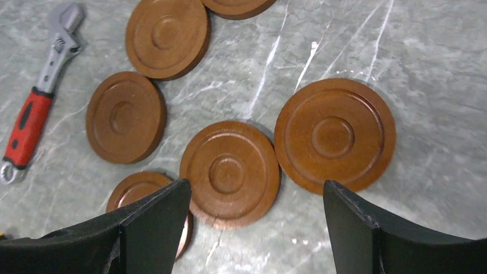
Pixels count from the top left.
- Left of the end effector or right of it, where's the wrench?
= left
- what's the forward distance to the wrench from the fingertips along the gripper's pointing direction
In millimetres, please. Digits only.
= 279
